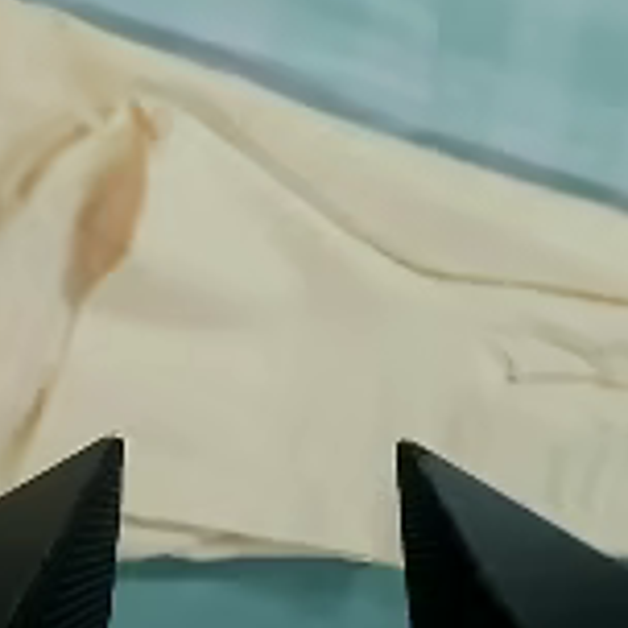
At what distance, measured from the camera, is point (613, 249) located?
1.568 feet

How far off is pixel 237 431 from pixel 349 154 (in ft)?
0.40

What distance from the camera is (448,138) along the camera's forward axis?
431 millimetres

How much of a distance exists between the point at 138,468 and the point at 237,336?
6.3 centimetres

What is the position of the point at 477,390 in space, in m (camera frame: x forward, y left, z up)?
(0.443, -0.072, -0.034)

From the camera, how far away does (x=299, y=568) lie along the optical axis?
40.2 cm

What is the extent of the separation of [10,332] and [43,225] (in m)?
0.04

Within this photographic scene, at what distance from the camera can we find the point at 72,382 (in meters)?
0.36

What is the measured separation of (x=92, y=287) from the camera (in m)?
0.36

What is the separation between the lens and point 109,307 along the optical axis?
362 millimetres

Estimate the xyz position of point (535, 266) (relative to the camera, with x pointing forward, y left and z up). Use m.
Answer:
(0.456, -0.100, 0.022)

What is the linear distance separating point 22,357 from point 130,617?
0.348ft

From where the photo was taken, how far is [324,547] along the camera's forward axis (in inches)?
16.03

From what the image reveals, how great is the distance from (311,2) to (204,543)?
21.8 centimetres

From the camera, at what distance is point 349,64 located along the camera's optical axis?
0.41 meters

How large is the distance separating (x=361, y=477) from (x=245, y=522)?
5.5 centimetres

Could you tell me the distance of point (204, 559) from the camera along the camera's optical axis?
1.253 feet

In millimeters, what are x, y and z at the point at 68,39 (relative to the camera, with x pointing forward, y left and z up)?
(351, 87, 98)
